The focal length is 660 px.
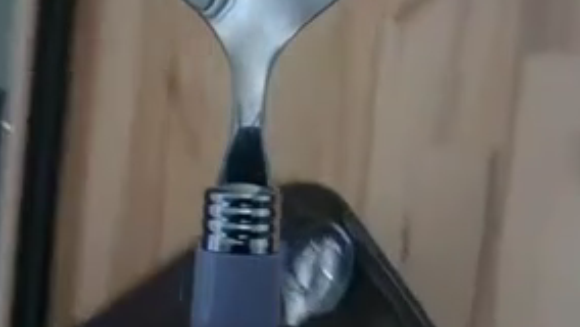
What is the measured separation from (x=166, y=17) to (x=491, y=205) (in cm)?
21.0

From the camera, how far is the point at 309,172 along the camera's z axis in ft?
1.23

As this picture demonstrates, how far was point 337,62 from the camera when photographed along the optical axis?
382mm

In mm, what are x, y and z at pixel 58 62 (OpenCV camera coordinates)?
(-138, -61, 387)

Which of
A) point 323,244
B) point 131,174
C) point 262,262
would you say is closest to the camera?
point 262,262

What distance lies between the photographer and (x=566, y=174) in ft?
1.18

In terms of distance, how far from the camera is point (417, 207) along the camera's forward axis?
367mm

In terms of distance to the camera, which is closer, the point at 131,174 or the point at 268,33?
the point at 268,33

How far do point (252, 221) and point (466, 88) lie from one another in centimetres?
29.8

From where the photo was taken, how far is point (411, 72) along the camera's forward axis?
37.7 cm

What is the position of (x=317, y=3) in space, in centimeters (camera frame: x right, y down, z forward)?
(0.3, -2.2, 9.8)

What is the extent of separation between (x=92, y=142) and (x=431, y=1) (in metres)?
0.20

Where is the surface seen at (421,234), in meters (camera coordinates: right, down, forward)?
(0.068, 0.038, 0.364)

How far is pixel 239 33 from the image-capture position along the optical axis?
0.10m

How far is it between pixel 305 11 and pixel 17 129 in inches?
12.94

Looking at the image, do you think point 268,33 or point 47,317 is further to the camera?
point 47,317

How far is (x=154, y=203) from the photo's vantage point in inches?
15.07

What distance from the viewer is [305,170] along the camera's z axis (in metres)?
0.38

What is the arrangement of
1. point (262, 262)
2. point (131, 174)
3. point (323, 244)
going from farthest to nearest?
1. point (131, 174)
2. point (323, 244)
3. point (262, 262)

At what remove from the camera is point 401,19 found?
381 millimetres

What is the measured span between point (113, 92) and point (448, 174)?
0.645 feet

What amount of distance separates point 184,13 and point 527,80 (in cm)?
19.0

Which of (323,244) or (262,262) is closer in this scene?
(262,262)
